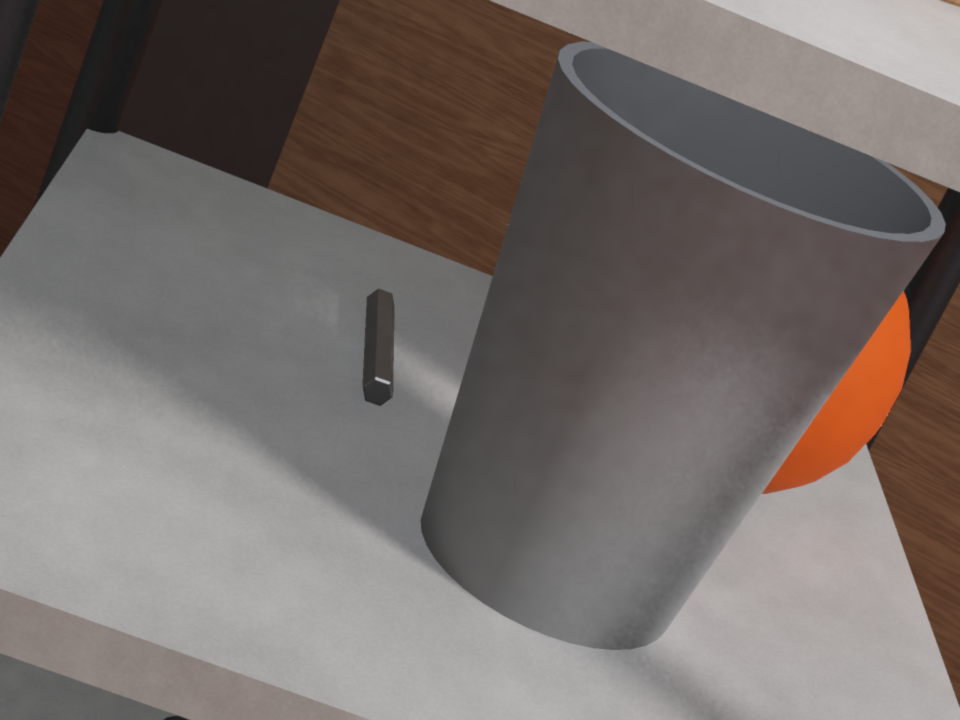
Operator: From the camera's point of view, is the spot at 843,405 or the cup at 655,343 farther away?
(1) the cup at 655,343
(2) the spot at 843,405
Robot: 2
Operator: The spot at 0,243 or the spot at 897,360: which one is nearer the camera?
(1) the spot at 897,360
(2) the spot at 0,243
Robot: 1
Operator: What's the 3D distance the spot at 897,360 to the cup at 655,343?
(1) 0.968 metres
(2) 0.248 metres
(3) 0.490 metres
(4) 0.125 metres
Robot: 4
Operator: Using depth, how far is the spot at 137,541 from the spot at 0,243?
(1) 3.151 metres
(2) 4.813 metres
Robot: 1
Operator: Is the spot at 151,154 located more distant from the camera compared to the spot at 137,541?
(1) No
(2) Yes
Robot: 2
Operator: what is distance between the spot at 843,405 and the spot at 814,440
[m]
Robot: 0.011 metres.
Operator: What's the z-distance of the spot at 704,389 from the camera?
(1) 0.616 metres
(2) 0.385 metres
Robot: 2
